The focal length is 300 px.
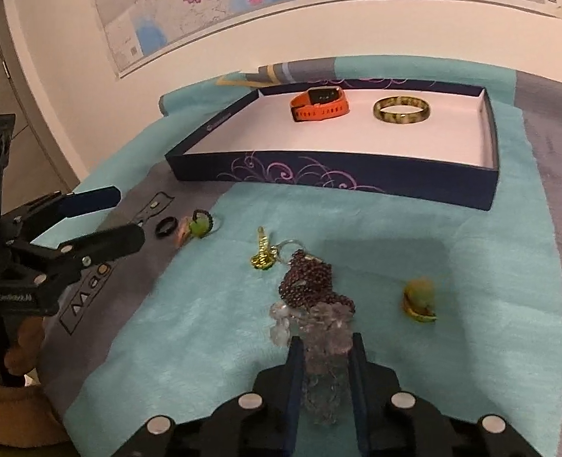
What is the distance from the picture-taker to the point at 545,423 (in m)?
0.06

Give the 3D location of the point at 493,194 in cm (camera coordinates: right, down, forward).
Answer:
(12.9, -2.6, 14.9)

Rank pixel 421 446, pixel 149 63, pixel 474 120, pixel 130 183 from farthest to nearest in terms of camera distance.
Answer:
pixel 149 63 > pixel 130 183 > pixel 474 120 > pixel 421 446

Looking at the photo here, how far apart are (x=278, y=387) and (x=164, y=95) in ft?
2.33

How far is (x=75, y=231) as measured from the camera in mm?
329

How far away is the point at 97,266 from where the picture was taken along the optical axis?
9.71 inches

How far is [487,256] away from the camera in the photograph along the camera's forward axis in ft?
0.44

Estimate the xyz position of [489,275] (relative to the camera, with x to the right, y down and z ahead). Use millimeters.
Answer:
(108, 22, 126)

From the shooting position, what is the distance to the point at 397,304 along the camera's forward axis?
0.437ft

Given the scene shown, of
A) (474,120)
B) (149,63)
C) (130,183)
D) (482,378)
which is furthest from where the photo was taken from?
(149,63)

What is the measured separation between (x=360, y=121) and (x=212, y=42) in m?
0.39

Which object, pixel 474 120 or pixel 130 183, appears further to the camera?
pixel 130 183

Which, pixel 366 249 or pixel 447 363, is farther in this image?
pixel 366 249

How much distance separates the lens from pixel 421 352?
0.11 m

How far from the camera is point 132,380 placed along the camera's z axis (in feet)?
0.47

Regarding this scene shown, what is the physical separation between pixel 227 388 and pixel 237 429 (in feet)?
0.24

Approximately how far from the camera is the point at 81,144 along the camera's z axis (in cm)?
110.4

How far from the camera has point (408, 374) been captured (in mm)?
106

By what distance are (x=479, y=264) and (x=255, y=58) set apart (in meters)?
0.49

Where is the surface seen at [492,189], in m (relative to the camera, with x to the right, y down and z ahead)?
(0.126, -0.029, 0.148)

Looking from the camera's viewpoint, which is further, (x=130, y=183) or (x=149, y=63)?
(x=149, y=63)

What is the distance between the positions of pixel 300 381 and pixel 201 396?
0.227 ft

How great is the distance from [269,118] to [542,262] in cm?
32.8
